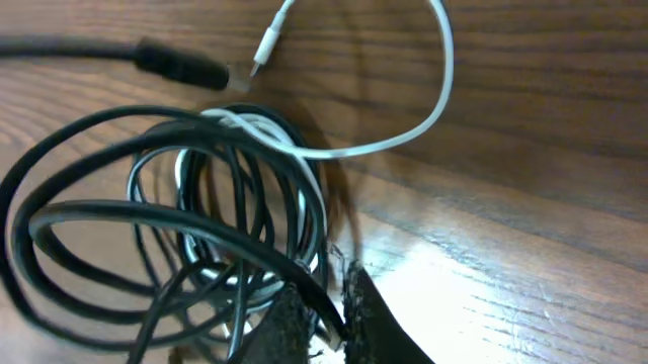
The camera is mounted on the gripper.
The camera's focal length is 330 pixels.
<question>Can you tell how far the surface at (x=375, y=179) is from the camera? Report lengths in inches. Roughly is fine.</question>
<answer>6 in.</answer>
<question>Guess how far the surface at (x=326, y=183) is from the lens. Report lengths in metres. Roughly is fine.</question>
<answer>0.16 m.</answer>
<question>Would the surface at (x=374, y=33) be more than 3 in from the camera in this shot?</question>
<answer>Yes.</answer>
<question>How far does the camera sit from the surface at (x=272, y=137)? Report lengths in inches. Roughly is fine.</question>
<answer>6 in.</answer>
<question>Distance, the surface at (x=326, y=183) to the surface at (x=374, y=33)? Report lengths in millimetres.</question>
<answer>69 mm.</answer>
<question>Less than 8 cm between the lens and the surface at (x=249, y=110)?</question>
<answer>No.</answer>
